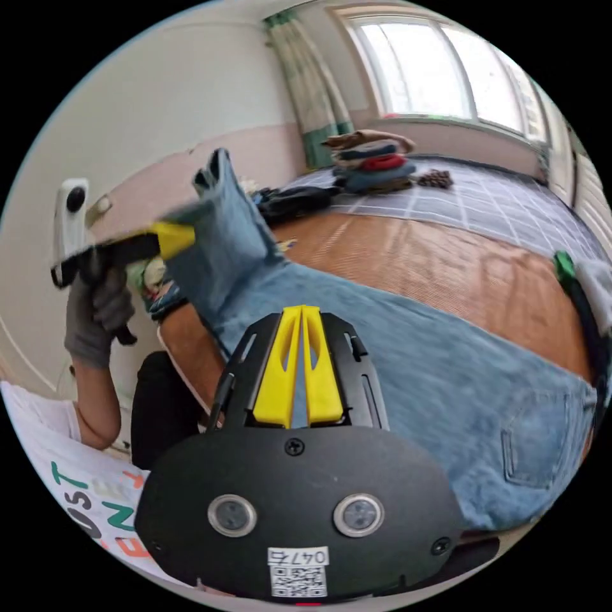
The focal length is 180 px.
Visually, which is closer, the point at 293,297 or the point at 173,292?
the point at 293,297

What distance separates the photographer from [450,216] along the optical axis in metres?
0.632

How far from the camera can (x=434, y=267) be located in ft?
1.553

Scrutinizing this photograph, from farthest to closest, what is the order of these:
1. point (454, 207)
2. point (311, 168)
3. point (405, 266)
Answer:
1. point (311, 168)
2. point (454, 207)
3. point (405, 266)

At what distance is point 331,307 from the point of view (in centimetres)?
44.3

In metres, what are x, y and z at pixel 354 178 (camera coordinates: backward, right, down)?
(-0.879, 0.271, -0.807)

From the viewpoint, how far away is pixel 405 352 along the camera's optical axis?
0.320 meters

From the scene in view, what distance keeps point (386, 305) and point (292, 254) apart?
0.449 meters

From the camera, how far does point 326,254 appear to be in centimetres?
64.4

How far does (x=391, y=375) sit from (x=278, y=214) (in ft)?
3.234

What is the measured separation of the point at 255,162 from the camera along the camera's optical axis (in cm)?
165.2

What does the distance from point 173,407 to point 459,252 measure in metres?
1.145

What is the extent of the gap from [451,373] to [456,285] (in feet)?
0.931

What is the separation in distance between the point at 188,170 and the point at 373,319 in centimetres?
203.1

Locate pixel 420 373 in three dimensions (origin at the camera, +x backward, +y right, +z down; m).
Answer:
(-0.285, 0.206, 0.109)

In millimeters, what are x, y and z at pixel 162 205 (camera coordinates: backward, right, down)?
(-1110, -1305, -962)

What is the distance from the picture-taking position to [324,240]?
0.713m

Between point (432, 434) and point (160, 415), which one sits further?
point (160, 415)

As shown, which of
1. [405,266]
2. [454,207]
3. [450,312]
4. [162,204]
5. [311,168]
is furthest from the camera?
[311,168]

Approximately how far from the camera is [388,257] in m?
0.554

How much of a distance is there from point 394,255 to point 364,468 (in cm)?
63.0

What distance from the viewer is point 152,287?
3.061 ft

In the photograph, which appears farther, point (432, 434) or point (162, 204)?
point (162, 204)
